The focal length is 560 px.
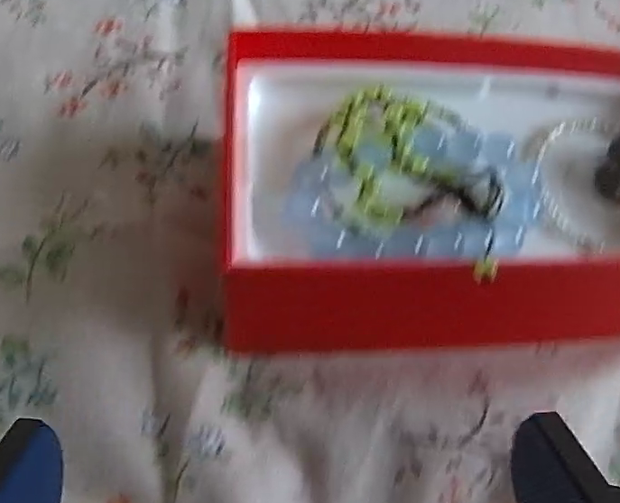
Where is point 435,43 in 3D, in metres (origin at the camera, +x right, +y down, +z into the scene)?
(0.044, -0.073, 0.220)

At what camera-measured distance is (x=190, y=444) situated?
7.53 inches

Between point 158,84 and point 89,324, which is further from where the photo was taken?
point 158,84

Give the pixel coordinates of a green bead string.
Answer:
[371,150]

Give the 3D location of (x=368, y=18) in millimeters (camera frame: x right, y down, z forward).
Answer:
(28, -108, 291)

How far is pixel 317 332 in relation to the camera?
19.8 cm

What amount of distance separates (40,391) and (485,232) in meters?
0.15

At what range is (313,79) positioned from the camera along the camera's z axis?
22.2cm

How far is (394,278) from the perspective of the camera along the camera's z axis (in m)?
0.17

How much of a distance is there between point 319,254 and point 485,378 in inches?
2.85

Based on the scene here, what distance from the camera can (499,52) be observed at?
225 mm

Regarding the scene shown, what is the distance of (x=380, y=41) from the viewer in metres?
0.22

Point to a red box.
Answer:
(471,307)

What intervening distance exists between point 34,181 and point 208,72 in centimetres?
8.7

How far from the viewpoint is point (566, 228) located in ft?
0.68

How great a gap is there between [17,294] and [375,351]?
0.12 meters

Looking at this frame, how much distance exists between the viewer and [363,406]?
204mm

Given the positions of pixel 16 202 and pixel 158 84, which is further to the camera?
pixel 158 84

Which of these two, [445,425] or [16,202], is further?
[16,202]
